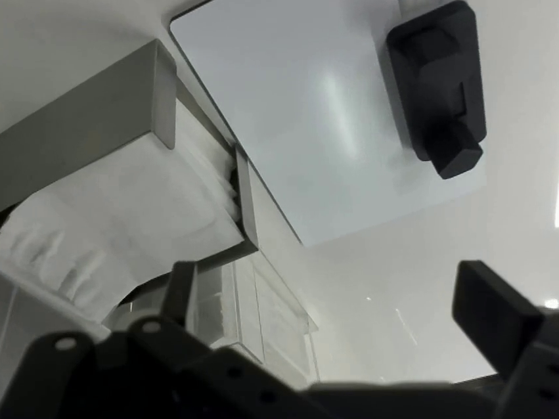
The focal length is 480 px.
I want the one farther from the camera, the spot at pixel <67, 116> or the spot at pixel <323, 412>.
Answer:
When the spot at pixel <67, 116> and the spot at pixel <323, 412> are compared by camera distance, the farther is the spot at pixel <67, 116>.
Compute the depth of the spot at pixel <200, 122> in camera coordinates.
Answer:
The depth of the spot at pixel <200, 122> is 0.395 m.
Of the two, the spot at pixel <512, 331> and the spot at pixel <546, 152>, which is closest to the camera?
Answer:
The spot at pixel <512, 331> and the spot at pixel <546, 152> differ in depth, and the closer of them is the spot at pixel <512, 331>.
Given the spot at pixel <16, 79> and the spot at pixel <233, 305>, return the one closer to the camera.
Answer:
Looking at the spot at pixel <16, 79> and the spot at pixel <233, 305>, what sits nearer the lens is the spot at pixel <16, 79>.
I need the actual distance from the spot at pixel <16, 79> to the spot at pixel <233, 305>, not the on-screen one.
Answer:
The spot at pixel <16, 79> and the spot at pixel <233, 305> are 0.270 m apart.
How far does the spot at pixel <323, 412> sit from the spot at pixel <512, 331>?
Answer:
The 3D distance between the spot at pixel <512, 331> and the spot at pixel <323, 412> comes to 0.077 m.
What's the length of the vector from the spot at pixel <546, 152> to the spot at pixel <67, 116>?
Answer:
The vector from the spot at pixel <546, 152> to the spot at pixel <67, 116> has a length of 0.441 m.
